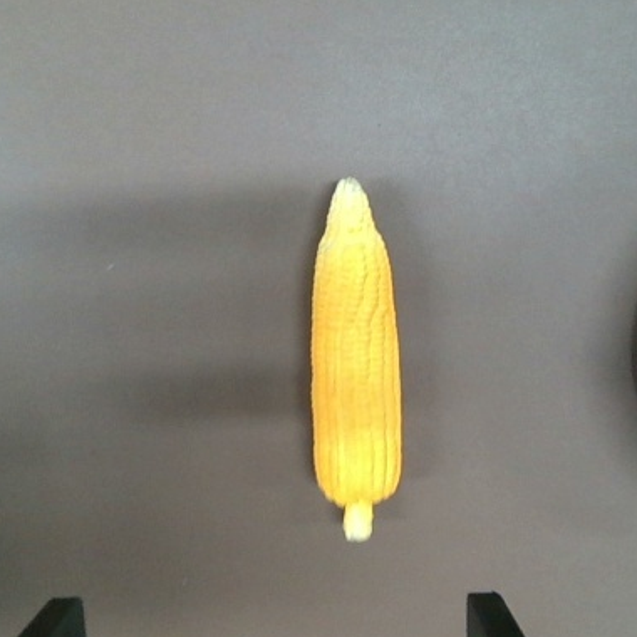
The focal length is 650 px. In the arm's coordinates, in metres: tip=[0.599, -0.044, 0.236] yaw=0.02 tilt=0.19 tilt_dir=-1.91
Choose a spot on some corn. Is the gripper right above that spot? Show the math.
Corn: pixel (357, 367)
Going straight down, the gripper lands at: (321, 374)
Offset right in the image ≈ 0.020 m
Offset up in the image ≈ 0.005 m
Image right, in the arm's axes = (cos(yaw), sin(yaw)) = (cos(0.02), sin(0.02)) = (1.000, 0.020)
Image up, in the arm's axes = (-sin(yaw), cos(yaw)) = (-0.020, 1.000)
Move = offset right × image right + offset up × image up = 0.020 × (1.000, 0.020) + 0.005 × (-0.020, 1.000) = (0.020, 0.005) m
New position = tip + move = (0.599, -0.044) + (0.020, 0.005) = (0.619, -0.039) m
Distance to move = √(0.020² + 0.005²) = 0.021 m
Lined up (within 0.02 m)? 0.021 ≥ 0.02, so no
